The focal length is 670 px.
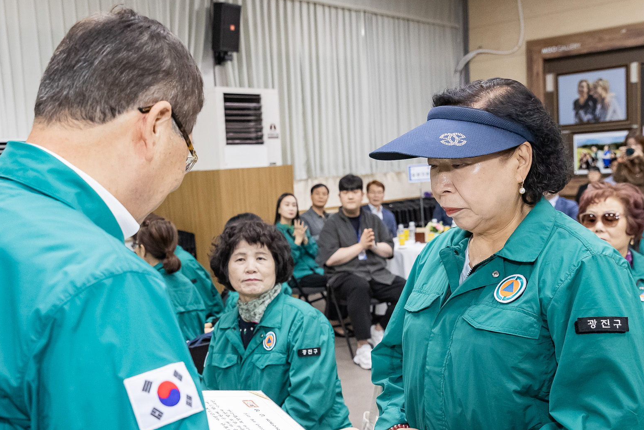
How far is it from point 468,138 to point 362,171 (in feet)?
25.1

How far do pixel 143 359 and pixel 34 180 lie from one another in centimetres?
29

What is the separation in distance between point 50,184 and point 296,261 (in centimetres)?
549

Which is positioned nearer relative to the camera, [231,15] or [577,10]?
[231,15]

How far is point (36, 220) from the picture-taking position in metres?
0.73

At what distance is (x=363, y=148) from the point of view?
29.4 feet

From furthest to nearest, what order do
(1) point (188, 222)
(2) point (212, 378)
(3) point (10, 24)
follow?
(1) point (188, 222) → (3) point (10, 24) → (2) point (212, 378)

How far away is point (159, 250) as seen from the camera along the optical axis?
12.1 ft

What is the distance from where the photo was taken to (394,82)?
9470mm

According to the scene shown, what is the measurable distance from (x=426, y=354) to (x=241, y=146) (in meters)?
5.64

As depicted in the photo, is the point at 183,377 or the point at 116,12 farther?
the point at 116,12

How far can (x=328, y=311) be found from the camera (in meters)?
6.15

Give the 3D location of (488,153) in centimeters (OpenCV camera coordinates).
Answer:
(32, -12, 134)

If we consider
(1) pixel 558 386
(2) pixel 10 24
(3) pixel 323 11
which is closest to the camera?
(1) pixel 558 386

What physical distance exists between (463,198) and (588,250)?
251 millimetres

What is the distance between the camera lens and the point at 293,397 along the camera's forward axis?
7.26 ft

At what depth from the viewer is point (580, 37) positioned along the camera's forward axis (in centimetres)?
971

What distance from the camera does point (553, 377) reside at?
1.28 m

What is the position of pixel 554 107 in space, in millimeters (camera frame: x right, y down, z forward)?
(3294, -1518, 10099)

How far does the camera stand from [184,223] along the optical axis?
22.4 feet

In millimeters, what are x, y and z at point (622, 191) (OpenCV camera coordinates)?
(1323, -100, 3134)

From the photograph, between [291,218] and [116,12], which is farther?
[291,218]

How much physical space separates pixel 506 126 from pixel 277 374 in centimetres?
126
